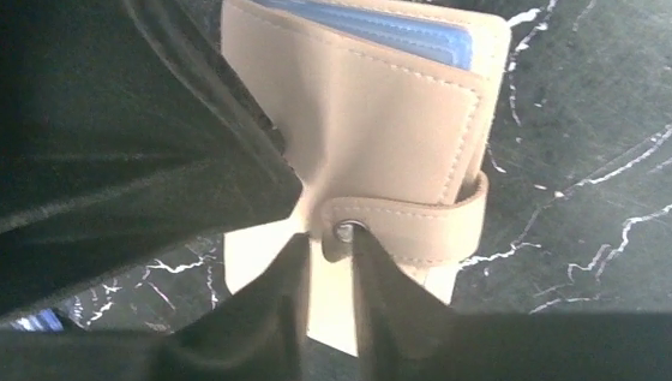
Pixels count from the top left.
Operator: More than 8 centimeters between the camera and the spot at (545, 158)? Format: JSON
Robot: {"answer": true}
